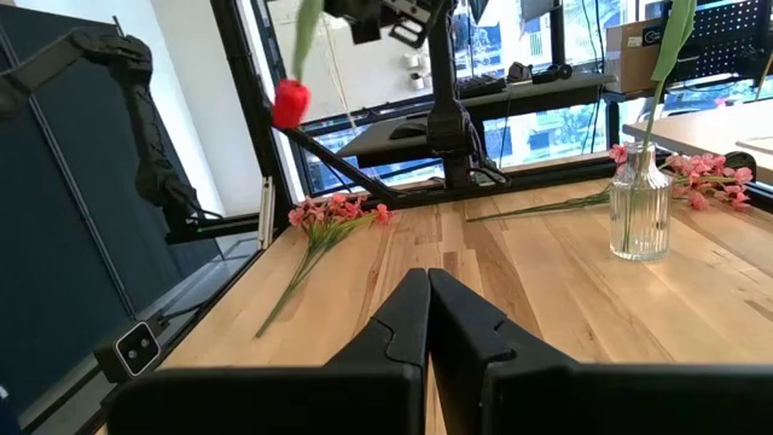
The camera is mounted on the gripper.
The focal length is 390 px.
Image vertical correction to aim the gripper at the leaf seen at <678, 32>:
up
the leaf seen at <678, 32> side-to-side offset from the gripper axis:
27.0 centimetres to the right
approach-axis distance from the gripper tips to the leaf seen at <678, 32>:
33.1 centimetres
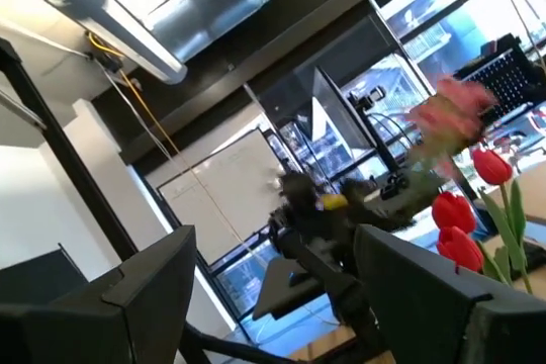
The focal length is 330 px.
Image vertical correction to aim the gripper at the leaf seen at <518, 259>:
down
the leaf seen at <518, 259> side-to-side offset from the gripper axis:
30.3 centimetres to the right
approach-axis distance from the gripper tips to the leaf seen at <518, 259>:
22.9 centimetres
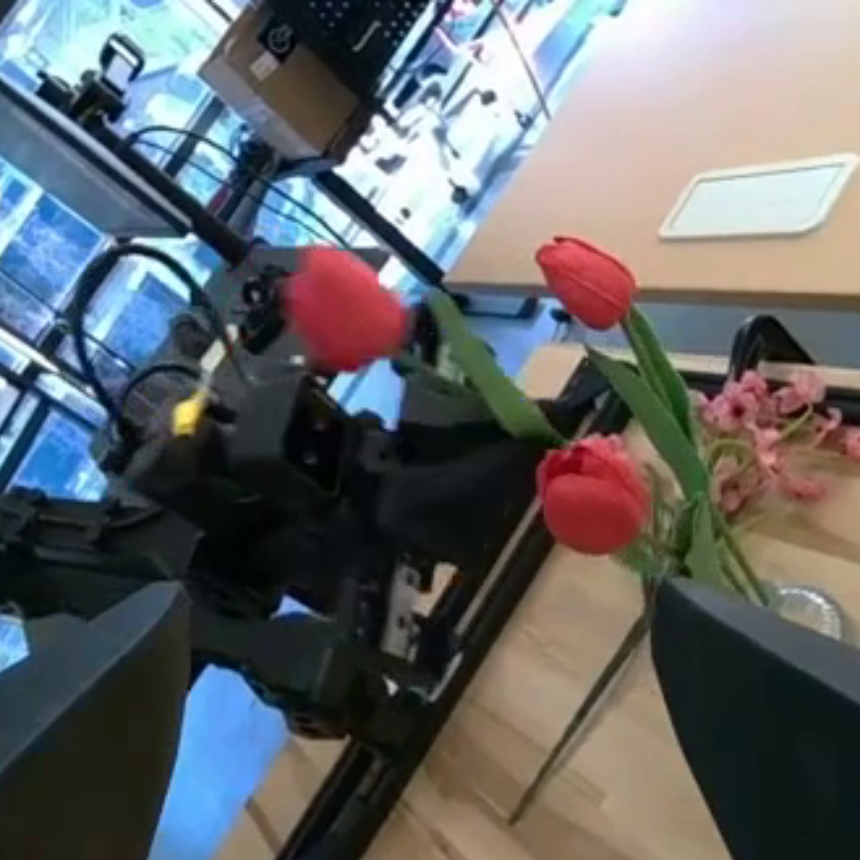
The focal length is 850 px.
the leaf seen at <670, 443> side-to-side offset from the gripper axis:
13.6 centimetres to the right
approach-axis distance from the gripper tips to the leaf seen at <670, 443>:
27.9 centimetres
